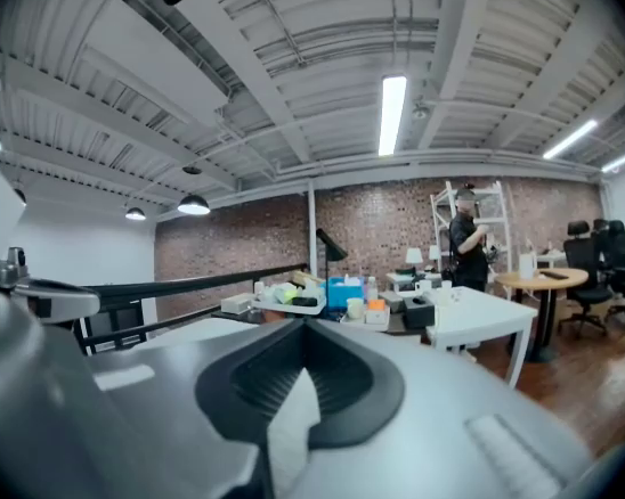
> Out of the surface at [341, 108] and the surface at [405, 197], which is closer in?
The surface at [341, 108].
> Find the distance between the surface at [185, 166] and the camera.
Roughly 2.01 m.
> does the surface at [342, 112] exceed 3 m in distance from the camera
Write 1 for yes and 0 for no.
0
